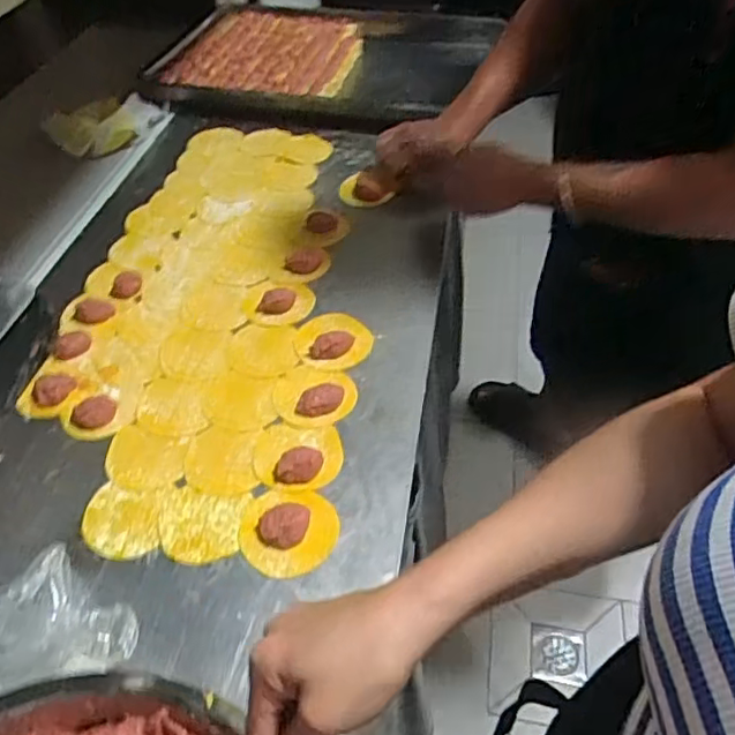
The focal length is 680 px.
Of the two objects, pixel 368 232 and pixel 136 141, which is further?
pixel 136 141

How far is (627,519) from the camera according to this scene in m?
0.370

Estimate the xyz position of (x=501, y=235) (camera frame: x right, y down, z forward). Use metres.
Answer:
(0.307, -0.303, 1.556)

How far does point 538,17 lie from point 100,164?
25.39 inches

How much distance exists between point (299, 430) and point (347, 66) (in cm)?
81.0

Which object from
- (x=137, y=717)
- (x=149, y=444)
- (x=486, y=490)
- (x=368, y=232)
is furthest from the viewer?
(x=486, y=490)

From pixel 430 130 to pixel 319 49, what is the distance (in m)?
0.334

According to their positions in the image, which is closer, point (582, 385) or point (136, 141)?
point (136, 141)

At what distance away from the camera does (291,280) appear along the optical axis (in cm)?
78.9

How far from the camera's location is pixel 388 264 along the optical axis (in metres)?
0.834

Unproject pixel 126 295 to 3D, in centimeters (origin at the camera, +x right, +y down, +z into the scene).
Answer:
(-28.0, -8.3, 77.9)

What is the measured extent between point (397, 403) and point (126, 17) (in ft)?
2.586

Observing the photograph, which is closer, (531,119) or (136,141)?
(531,119)

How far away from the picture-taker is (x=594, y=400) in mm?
1253

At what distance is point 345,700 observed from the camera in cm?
31.6

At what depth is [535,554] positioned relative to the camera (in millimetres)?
356

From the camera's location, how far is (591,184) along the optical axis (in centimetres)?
68.1

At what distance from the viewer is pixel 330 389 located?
682 millimetres

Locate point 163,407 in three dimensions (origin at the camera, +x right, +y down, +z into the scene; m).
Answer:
(-0.203, 0.040, 0.675)

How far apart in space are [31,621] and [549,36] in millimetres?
780

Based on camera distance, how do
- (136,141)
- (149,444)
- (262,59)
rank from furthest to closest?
(262,59)
(136,141)
(149,444)

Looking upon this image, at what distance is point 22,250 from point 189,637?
72.2cm

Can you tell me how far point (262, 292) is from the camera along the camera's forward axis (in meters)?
0.786
